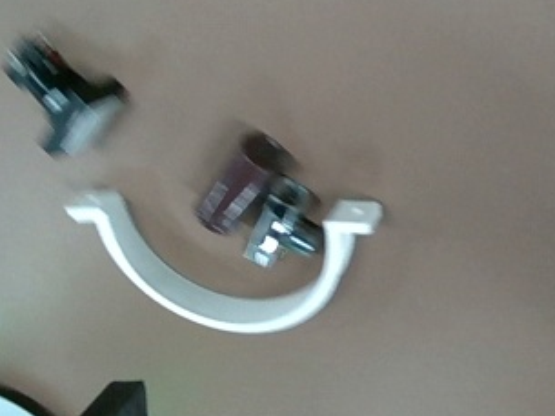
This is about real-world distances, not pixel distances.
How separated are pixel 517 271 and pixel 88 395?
36.9cm

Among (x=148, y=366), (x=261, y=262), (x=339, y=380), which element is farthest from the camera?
(x=148, y=366)

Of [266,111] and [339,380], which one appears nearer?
[266,111]

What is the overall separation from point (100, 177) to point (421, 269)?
214 mm

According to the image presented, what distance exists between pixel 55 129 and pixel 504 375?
31.7 centimetres

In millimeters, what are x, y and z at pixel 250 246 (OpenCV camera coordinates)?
(-15, 23, 445)

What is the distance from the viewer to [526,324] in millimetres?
425

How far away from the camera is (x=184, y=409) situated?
57.9 centimetres

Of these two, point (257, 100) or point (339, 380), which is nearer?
point (257, 100)

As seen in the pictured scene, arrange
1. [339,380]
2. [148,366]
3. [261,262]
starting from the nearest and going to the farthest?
1. [261,262]
2. [339,380]
3. [148,366]

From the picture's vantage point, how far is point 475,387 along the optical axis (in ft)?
1.533

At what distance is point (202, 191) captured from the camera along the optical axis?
45.7 centimetres

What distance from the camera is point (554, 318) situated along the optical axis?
0.416 m

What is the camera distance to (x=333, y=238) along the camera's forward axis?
1.345 feet

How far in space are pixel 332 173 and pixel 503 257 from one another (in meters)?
0.113

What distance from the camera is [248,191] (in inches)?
16.27

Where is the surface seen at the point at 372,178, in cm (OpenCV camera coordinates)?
(5.5, -1.7, 40.8)

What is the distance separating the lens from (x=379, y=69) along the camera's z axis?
370 millimetres

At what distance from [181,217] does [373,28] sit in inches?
7.39

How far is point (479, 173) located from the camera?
0.381 meters

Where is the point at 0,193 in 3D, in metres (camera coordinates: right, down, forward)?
(-0.185, -0.011, 0.517)

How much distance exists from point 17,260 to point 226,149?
0.205m

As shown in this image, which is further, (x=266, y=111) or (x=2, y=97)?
(x=2, y=97)
